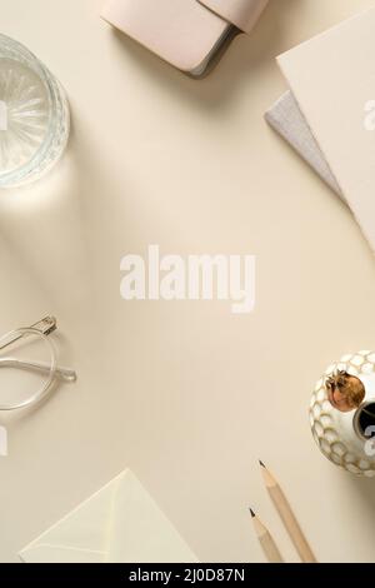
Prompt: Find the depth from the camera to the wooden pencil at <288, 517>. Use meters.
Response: 0.560 m

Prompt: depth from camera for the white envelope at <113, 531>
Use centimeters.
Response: 56.9 cm

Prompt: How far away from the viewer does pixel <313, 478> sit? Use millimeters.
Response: 561 mm

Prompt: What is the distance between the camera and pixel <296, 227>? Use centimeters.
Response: 55.5 cm

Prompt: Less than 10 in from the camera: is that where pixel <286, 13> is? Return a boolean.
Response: False

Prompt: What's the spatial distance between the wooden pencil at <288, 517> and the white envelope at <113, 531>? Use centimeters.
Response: 10.1 cm

